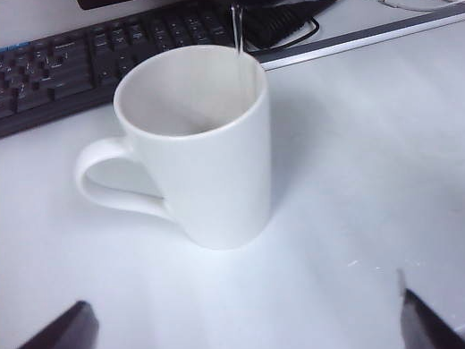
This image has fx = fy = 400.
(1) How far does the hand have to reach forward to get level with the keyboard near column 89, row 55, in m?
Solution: 0.359
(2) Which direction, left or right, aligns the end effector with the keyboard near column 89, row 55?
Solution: left
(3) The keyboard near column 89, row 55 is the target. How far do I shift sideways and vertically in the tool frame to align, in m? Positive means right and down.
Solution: (-0.200, 0.046)
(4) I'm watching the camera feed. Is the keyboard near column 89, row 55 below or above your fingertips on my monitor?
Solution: above
